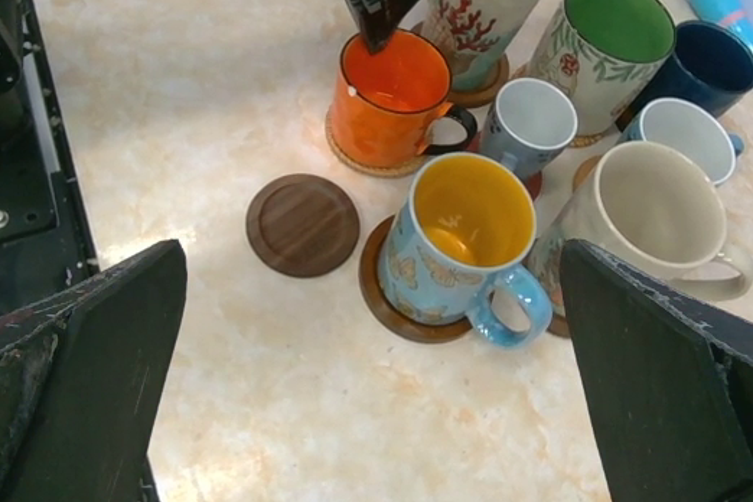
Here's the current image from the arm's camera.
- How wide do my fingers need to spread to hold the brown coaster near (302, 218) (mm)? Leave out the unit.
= 88
